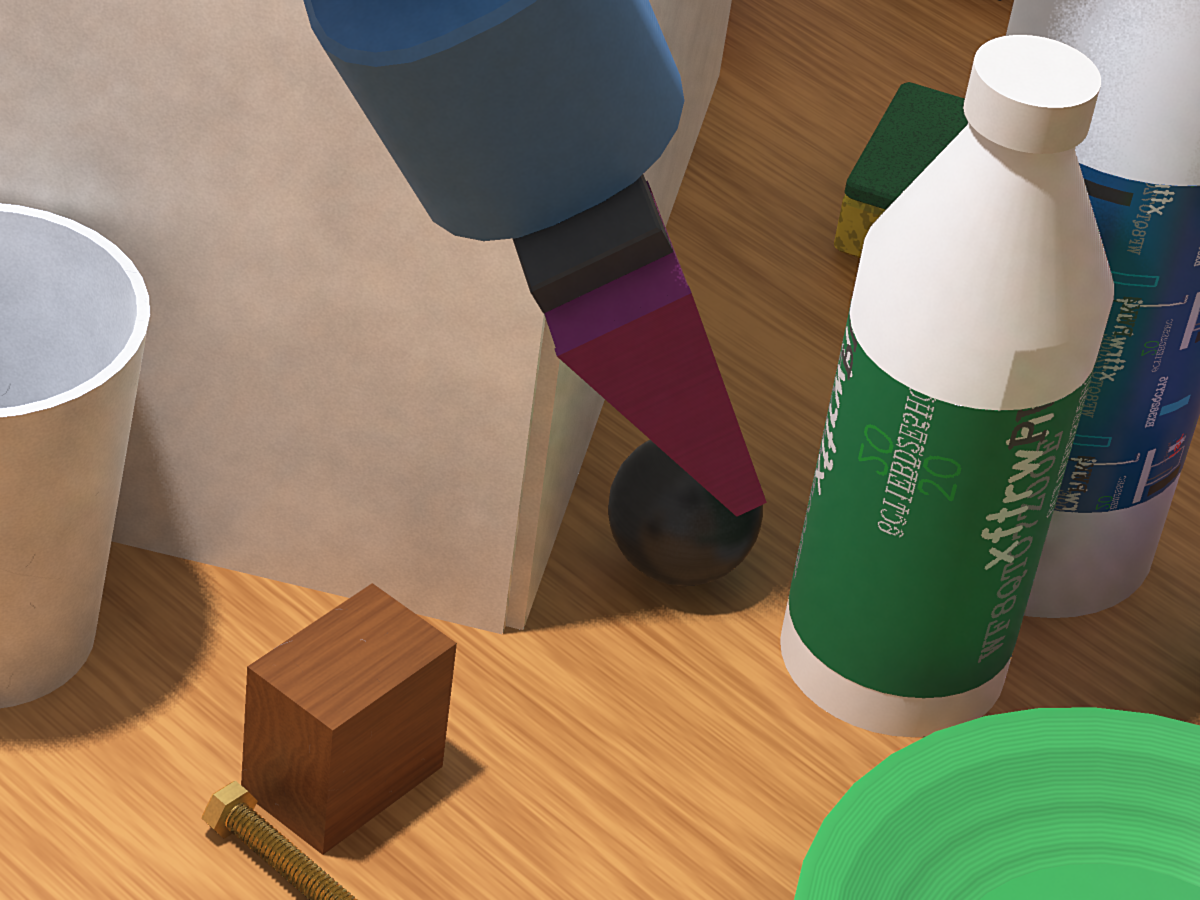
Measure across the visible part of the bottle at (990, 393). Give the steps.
Actual size ≈ 6.2 cm
Edge pixels: (840, 351), (1079, 418)
Size in pixels = √((1079 − 840)² + (418 − 351)²) = 248 px
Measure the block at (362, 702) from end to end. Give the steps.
Actual size ≈ 6.5 cm
Edge pixels: (246, 789), (449, 639)
Size in pixels = √((449 − 246)² + (789 − 639)²) = 252 px
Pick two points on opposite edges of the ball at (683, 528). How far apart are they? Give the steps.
Actual size ≈ 4.1 cm
Edge pixels: (611, 486), (740, 561)
Size in pixels = √((740 − 611)² + (561 − 486)²) = 149 px
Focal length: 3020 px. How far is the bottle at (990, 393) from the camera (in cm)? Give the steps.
Depth = focal length × actual size / size in pixels = 3020 × 6.2 / 248 = 75.5 cm
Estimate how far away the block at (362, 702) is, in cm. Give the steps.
Depth = focal length × actual size / size in pixels = 3020 × 6.5 / 252 = 77.9 cm
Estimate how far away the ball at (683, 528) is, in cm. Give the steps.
Depth = focal length × actual size / size in pixels = 3020 × 4.1 / 149 = 83.1 cm
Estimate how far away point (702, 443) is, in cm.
48.4
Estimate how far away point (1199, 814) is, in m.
0.779
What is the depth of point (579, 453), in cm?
86.0
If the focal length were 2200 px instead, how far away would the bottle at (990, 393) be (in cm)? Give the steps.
Depth = focal length × actual size / size in pixels = 2200 × 6.2 / 248 = 55.0 cm
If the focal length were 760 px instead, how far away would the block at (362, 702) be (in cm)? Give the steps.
Depth = focal length × actual size / size in pixels = 760 × 6.5 / 252 = 19.6 cm
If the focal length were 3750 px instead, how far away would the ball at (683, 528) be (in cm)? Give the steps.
Depth = focal length × actual size / size in pixels = 3750 × 4.1 / 149 = 103.2 cm
